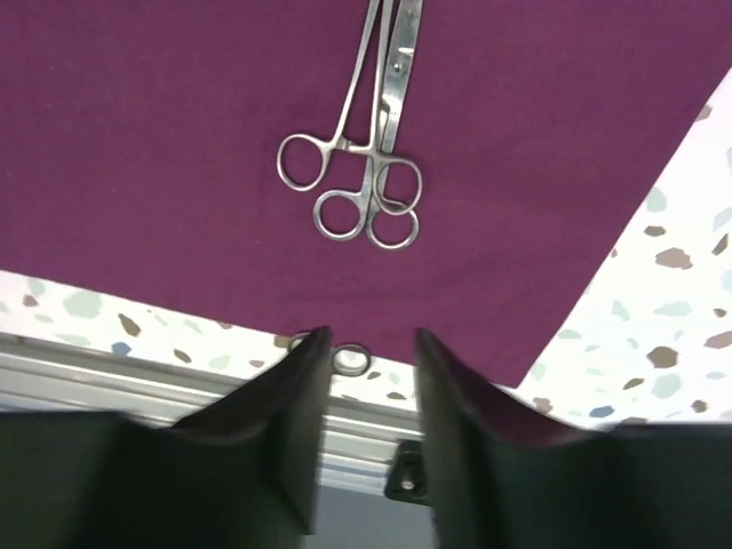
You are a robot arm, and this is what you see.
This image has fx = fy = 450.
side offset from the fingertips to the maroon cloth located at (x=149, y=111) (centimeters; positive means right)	-10
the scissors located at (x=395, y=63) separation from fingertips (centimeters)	12
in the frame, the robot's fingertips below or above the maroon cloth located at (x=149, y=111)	below
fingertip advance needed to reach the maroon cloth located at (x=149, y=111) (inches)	4
